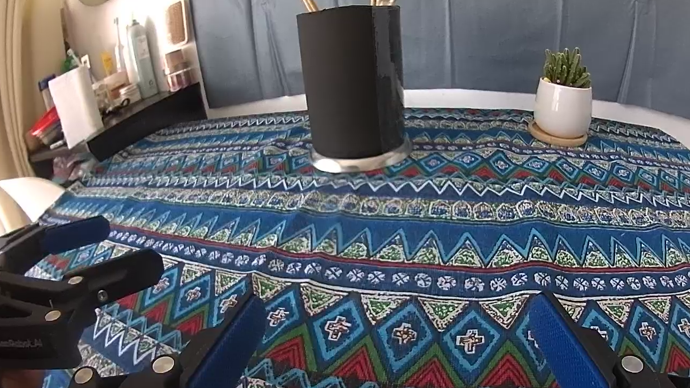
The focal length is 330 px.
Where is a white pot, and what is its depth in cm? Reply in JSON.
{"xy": [564, 108], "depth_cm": 34.7}
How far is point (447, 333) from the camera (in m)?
0.16
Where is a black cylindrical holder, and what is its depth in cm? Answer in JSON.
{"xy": [351, 51], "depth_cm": 27.4}
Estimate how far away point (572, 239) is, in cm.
21.8
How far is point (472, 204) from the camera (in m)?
0.27
